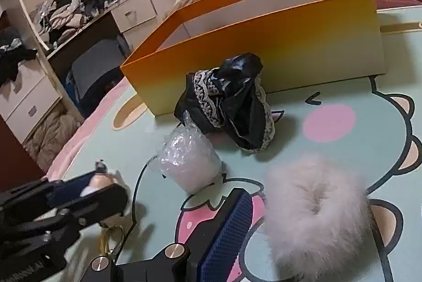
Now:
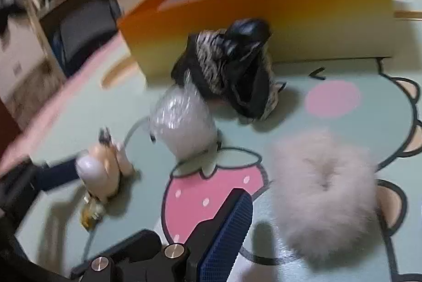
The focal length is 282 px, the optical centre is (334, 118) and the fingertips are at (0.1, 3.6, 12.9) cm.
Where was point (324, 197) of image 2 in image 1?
[312, 222]
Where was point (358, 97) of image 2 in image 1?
[353, 118]
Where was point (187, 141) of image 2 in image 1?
[193, 176]
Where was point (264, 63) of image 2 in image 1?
[259, 95]
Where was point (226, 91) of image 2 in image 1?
[225, 125]
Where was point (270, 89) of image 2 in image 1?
[267, 119]
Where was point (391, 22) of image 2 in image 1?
[378, 39]
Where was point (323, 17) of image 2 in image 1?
[312, 43]
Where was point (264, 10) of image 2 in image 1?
[257, 42]
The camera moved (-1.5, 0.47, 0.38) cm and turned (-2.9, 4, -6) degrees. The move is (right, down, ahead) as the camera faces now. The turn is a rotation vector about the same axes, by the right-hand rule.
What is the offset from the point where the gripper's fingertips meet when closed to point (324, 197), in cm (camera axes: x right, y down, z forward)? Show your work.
In image 1: (312, 222)
Lens distortion: small
Corrected for the turn = (312, 222) rotated by (2.9, -4, 6) degrees = (283, 203)
Parallax in x = 283 - 324 = -41 px
Pixels from centre = 283 - 334 = -51 px
Depth = (focal length × move right - pixels from centre × move ahead) / parallax = (282 × (-1.5) - (-51) × 0.38) / (-41) = (-423 - (-19.38)) / (-41) = -403.62 / (-41) = 9.8 cm
Right of the camera = (x - centre x) × depth / focal length = (324 - 334) × 9.8 / 282 = -0.3 cm
Down from the camera = (y - centre y) × depth / focal length = (197 - 118) × 9.8 / 282 = 2.7 cm
From the fingertips = (right, down, depth) - fingertips = (-0.3, 2.7, 9.8) - (0.1, 3.6, 12.9) = (-0.4, -0.9, -3.1) cm
Between the fingers? maybe
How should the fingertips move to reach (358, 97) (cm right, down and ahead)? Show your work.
In image 1: (353, 118)
Lens distortion: small
Corrected for the turn = (353, 118) rotated by (2.9, -4, 6) degrees = (334, 105)
Parallax in x = 334 - 358 = -24 px
Pixels from centre = 334 - 334 = 0 px
Depth = (focal length × move right - pixels from centre × move ahead) / parallax = (282 × (-1.5) - 0 × 0.38) / (-24) = (-423 - 0) / (-24) = -423 / (-24) = 17.6 cm
Right of the camera = (x - centre x) × depth / focal length = (358 - 334) × 17.6 / 282 = 1.5 cm
Down from the camera = (y - centre y) × depth / focal length = (97 - 118) × 17.6 / 282 = -1.3 cm
From the fingertips = (right, down, depth) - fingertips = (1.5, -1.3, 17.6) - (0.1, 3.6, 12.9) = (1.4, -4.9, 4.7) cm
Between the fingers? no
